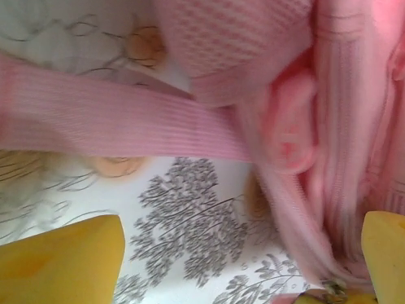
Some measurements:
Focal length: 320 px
| tool-frame planar end effector move to the pink strap @ (96,115) | left by 5.2 cm / up by 2.1 cm |
| lens-to-pink strap @ (96,115) distance | 11.3 cm |
